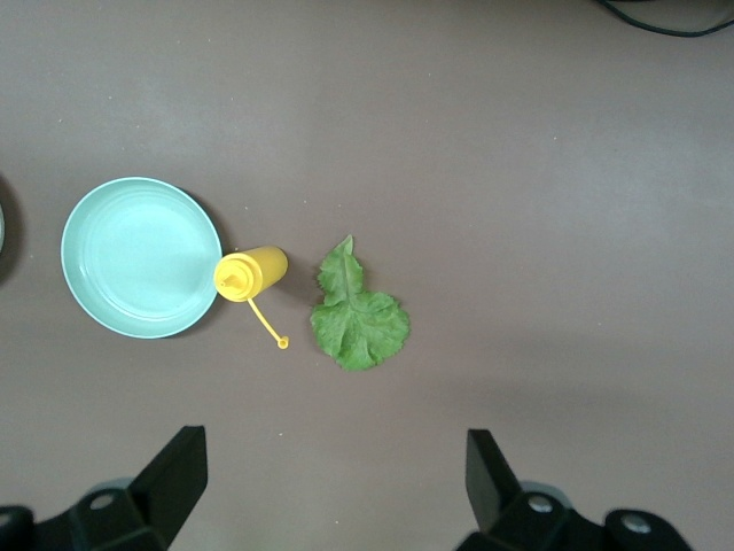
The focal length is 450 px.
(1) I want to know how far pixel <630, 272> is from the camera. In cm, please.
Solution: 56.1 cm
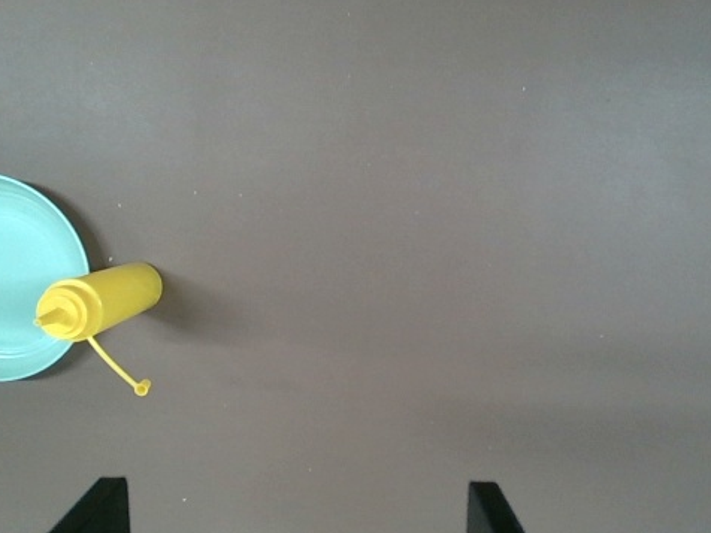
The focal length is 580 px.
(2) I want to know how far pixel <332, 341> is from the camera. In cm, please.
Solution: 55.6 cm
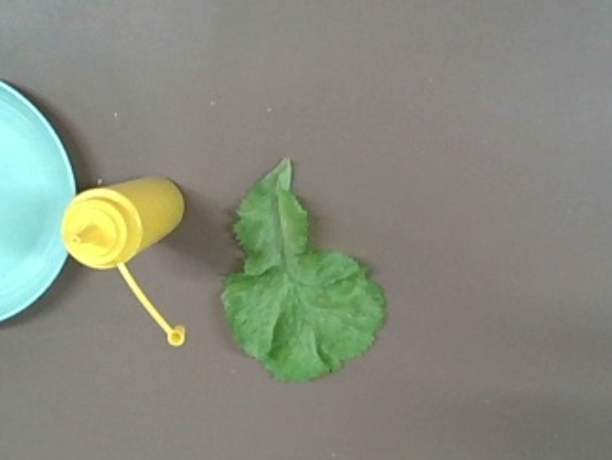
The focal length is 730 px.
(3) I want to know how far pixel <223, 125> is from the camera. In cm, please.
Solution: 55.4 cm
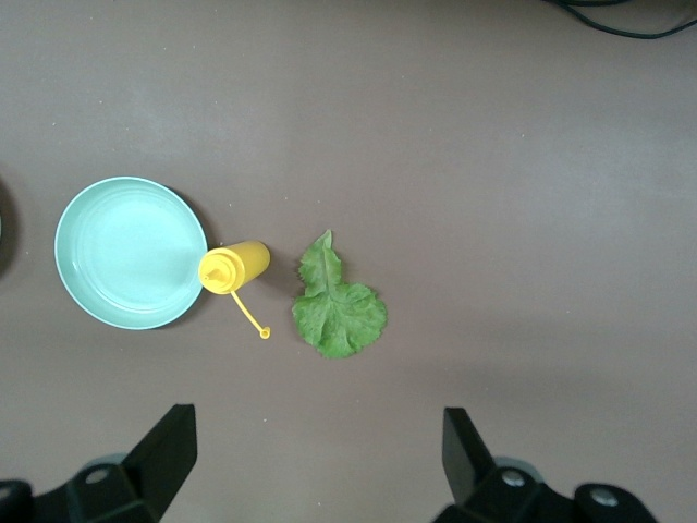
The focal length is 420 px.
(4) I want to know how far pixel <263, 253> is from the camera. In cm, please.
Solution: 52.8 cm
